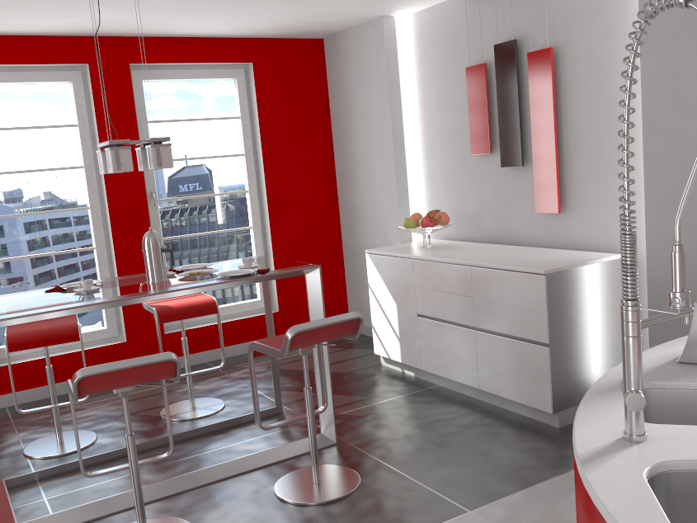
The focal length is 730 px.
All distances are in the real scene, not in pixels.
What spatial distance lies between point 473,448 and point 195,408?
6.45ft

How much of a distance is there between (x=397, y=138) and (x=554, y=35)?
162 centimetres

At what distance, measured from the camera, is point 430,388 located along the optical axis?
4.84m

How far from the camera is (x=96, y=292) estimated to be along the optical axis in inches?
144

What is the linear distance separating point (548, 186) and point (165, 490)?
9.29ft

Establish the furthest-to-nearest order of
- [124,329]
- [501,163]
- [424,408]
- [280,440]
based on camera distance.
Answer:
[124,329], [501,163], [424,408], [280,440]

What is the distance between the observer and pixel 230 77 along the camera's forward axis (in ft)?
20.0

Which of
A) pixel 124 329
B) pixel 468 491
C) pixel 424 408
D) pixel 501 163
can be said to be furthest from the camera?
pixel 124 329

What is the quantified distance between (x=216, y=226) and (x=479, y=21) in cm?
268

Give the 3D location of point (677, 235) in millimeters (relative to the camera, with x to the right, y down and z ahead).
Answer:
(645, -51, 1418)

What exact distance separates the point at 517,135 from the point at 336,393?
6.81 ft

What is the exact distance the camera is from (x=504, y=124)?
4797 mm

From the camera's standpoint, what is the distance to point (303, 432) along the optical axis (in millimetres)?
4249

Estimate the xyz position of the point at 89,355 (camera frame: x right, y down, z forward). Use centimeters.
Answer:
(-196, 72, 559)

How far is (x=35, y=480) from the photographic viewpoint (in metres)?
3.93

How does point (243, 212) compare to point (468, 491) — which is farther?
point (243, 212)

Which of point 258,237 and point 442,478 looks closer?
point 442,478

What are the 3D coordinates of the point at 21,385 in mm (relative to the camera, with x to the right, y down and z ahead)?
(-2372, 902, 5368)

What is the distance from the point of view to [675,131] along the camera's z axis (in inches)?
140

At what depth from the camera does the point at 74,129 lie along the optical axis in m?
5.54

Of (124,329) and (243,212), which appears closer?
(124,329)

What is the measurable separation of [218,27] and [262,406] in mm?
2822

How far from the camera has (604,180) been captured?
4.23m
